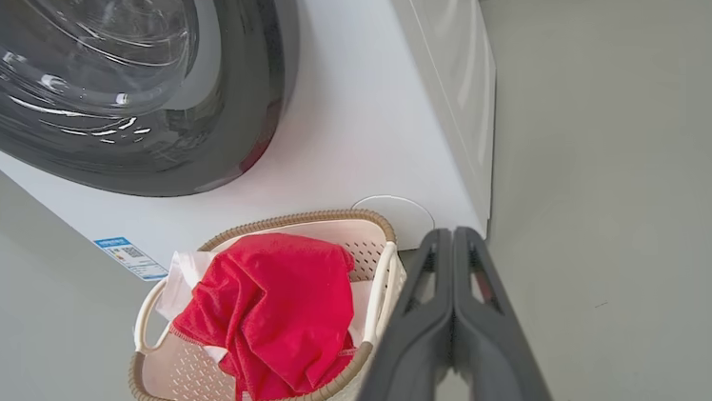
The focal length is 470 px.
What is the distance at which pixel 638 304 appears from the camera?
19.02 inches

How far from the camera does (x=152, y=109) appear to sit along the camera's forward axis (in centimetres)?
54.1

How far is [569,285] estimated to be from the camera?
1.765 ft

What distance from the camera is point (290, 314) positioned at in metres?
0.530

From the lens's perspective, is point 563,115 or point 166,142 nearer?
point 166,142

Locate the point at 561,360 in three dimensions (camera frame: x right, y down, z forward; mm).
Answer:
(223, 178, 484)

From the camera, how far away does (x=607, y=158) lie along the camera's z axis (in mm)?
644

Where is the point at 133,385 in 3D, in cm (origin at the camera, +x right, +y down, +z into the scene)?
(-23.2, 19.5, 52.7)

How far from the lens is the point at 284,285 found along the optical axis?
52.6cm

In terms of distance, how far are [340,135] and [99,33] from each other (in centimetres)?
26.8

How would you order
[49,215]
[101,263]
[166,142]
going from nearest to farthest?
[166,142] < [101,263] < [49,215]

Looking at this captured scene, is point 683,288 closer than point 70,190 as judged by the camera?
Yes

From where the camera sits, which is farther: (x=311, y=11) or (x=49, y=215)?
(x=49, y=215)

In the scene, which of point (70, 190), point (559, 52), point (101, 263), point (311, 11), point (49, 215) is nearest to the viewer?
point (311, 11)

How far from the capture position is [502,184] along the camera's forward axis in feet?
2.292

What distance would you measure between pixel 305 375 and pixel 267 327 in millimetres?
70

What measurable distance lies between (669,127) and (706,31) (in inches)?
10.47

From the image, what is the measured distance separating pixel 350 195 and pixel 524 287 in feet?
0.810

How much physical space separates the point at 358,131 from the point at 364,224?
0.116 m

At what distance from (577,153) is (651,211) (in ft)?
0.513

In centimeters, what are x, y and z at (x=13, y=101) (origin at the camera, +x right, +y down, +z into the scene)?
(-37.7, -11.0, 57.6)

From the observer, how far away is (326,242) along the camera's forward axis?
560mm

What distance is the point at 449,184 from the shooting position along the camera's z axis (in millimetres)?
544
